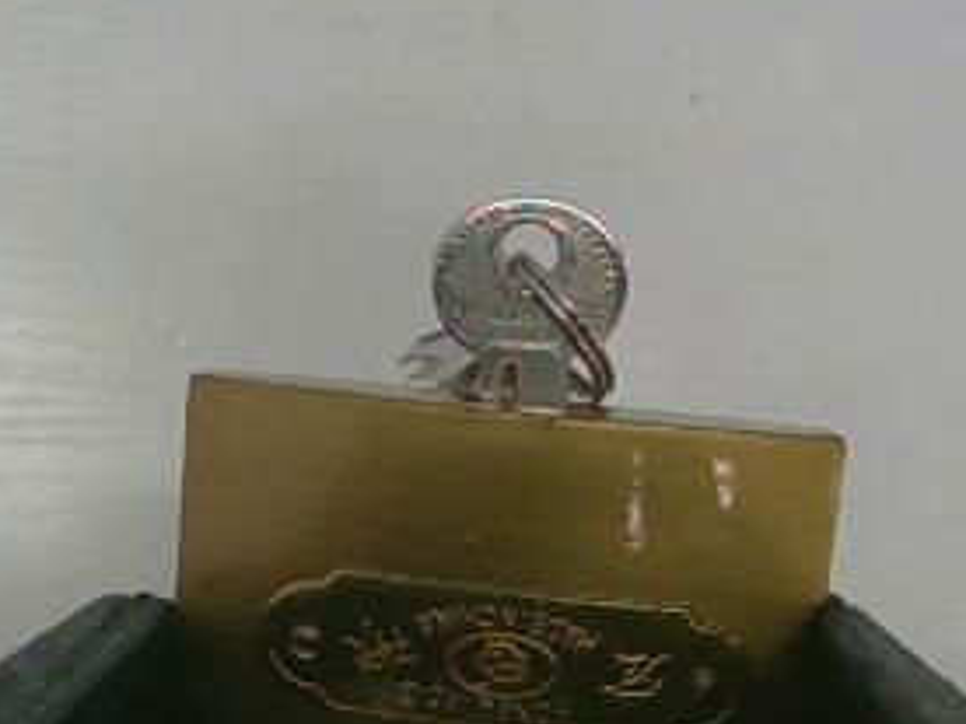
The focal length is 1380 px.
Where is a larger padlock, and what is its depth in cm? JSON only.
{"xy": [495, 613], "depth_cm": 13.6}
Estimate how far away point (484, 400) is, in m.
0.140
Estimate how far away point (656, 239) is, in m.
0.282
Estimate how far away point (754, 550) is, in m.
0.137
